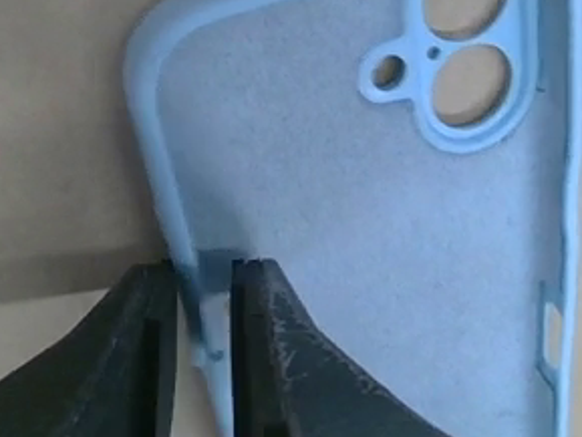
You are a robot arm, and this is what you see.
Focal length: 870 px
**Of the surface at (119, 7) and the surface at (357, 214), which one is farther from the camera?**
the surface at (357, 214)

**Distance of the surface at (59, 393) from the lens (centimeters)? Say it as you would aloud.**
nine centimetres

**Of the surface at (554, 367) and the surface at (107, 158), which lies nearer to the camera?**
the surface at (107, 158)

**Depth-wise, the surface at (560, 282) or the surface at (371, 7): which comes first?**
the surface at (371, 7)

